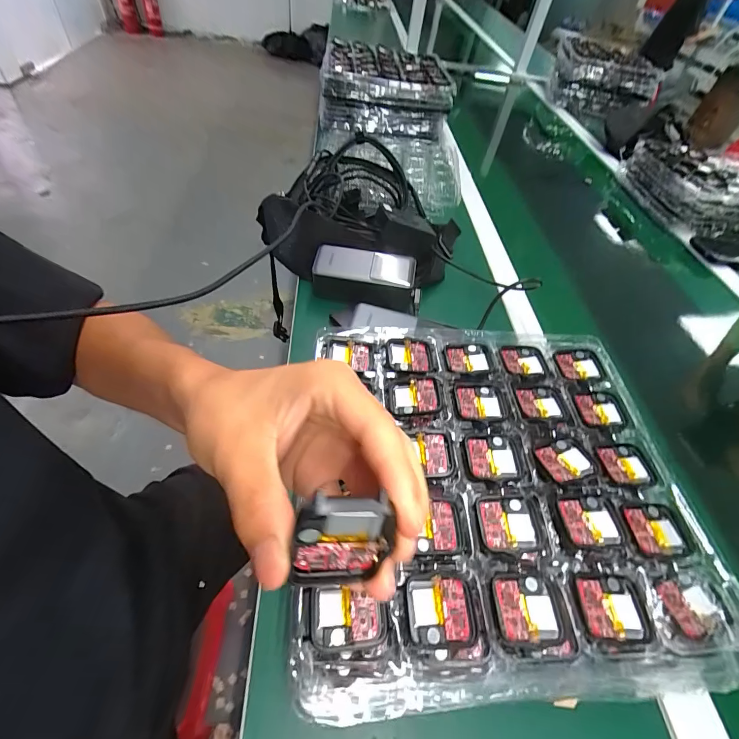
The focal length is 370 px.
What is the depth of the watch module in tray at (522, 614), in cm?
22.9
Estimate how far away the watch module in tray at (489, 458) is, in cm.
28.7
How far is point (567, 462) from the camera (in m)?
0.287
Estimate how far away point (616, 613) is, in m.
0.232
